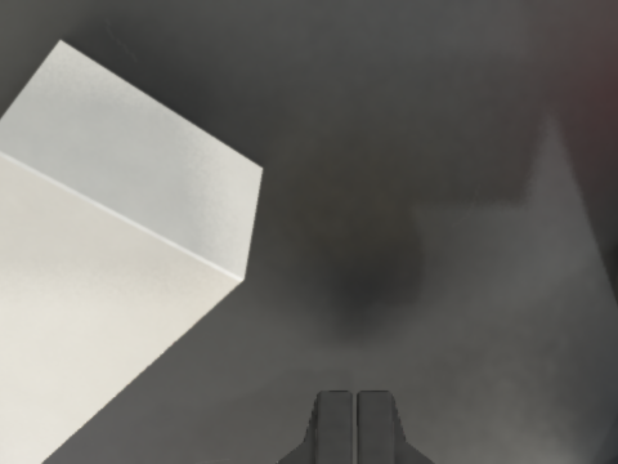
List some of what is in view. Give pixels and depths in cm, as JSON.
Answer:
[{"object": "block", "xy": [77, 258], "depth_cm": 7.5}]

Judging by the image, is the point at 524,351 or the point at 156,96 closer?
the point at 156,96

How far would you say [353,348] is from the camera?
0.12 metres

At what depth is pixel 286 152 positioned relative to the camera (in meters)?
0.09

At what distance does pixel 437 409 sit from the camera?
0.455 feet

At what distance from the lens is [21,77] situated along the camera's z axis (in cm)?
8.5

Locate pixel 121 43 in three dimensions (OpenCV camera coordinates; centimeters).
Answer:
(-2.4, -2.4, 8.0)

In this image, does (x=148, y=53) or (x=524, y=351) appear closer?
(x=148, y=53)

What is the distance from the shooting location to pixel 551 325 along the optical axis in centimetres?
11.6

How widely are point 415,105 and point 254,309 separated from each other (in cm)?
5.2

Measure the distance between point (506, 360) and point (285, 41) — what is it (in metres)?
0.08

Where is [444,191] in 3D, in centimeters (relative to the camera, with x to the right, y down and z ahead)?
(2.1, -0.6, 9.4)

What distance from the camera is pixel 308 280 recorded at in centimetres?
11.0

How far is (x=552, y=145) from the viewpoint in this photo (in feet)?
0.29

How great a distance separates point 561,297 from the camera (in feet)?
0.36

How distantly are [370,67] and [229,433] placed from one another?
10.3 centimetres
